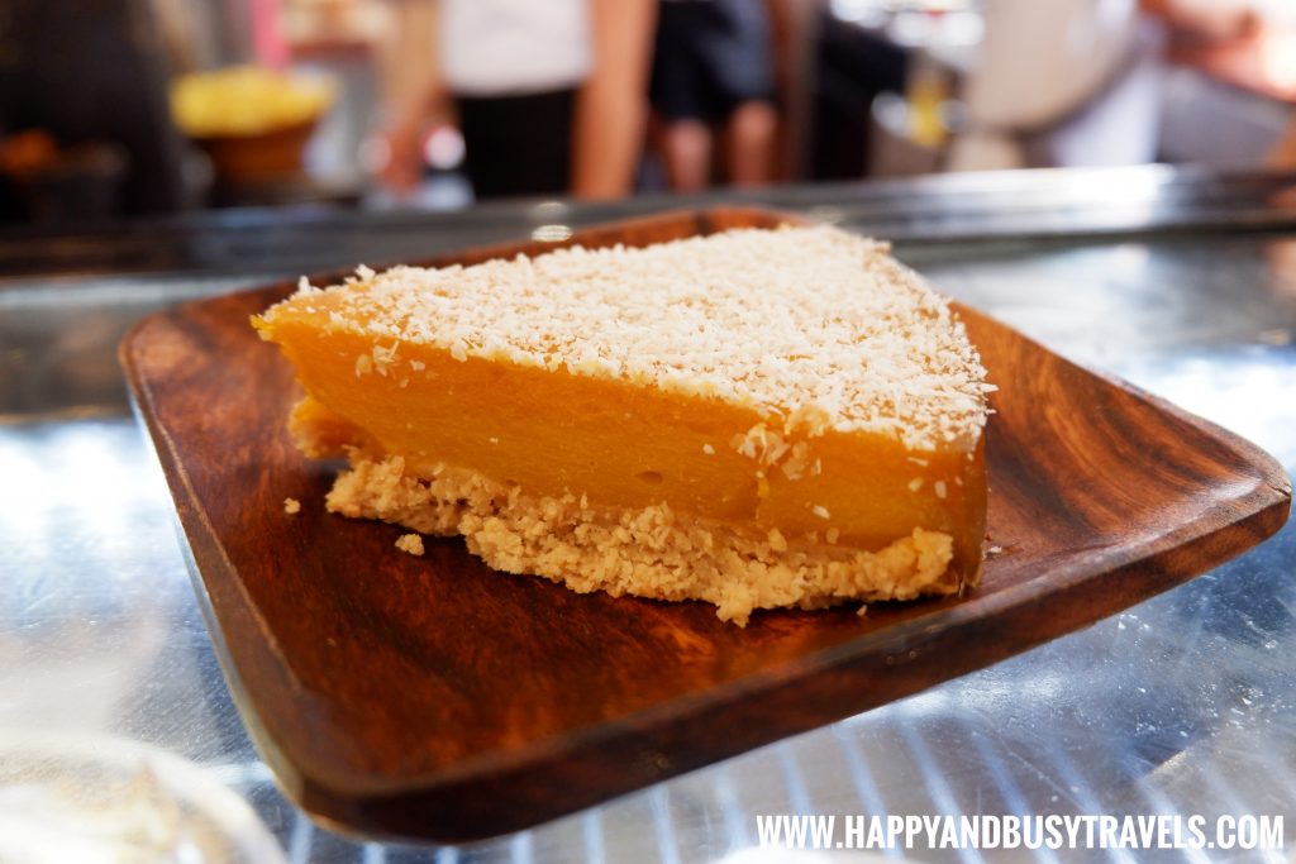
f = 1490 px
Question: Estimate the physical length of the slice of cake at pixel <657, 419> from the picture. Measure in cm. Leave out the unit.
Answer: 12.0

Question: What's the range from the camera to the slice of cake at pixel <657, 419> in cm? Leave out the unit.
Answer: 23.6

Question: Can you estimate how far the slice of cake at pixel <657, 419> is from the wooden plate at pixel <630, 672> in cm? Leave out the unit.
Answer: 4.3

Question: Along the viewing direction, how far away is the wooden plate at pixel <630, 672> in cm? Leave out the unit.
Answer: 21.4

